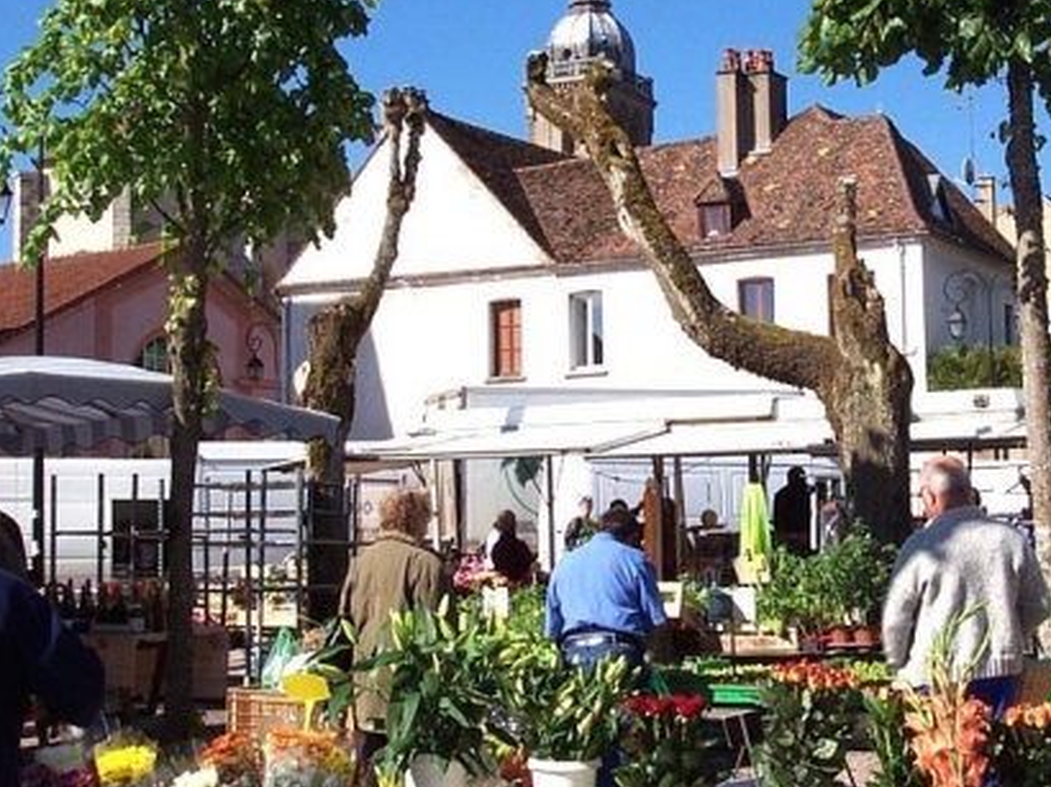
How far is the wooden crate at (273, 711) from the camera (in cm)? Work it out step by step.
Opposite edges: (226, 702), (309, 711)
Real span ≈ 36.5 cm
Span in pixels = √((309 - 226)² + (711 - 702)²) = 83 px
Focal length ≈ 1920 px
Depth = focal length × real span / span in pixels = 1920 × 36.5 / 83 = 844.3 cm
